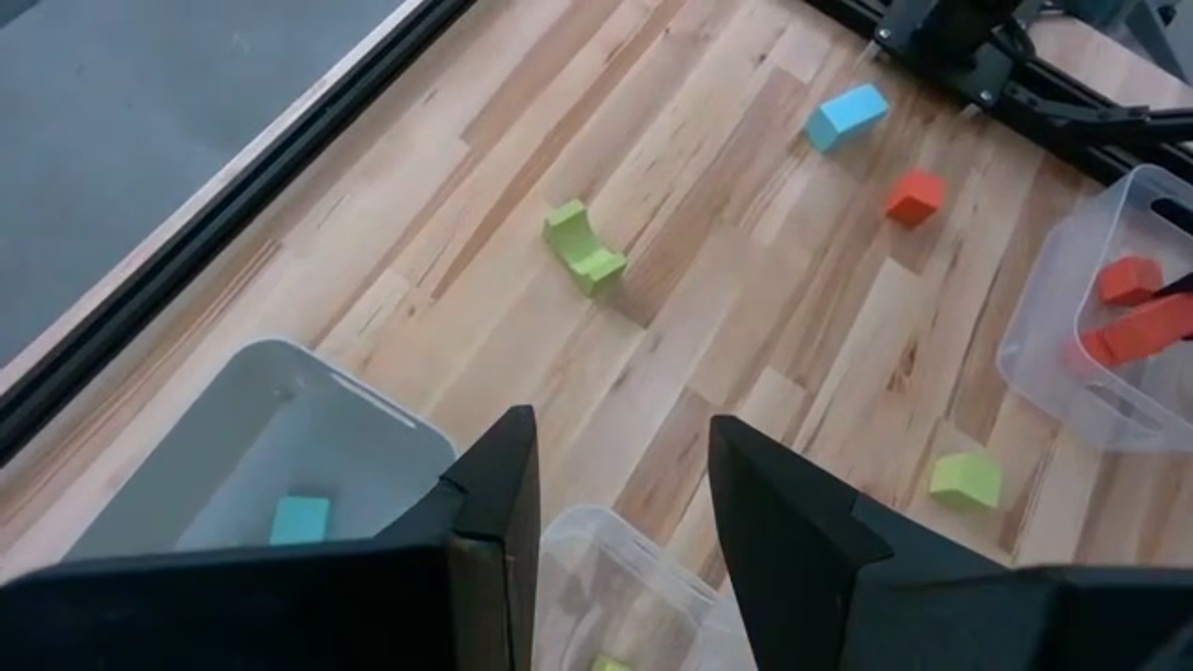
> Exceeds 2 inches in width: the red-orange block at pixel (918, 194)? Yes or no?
no
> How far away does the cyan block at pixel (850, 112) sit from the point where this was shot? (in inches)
19.8
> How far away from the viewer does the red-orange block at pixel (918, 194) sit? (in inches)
19.1
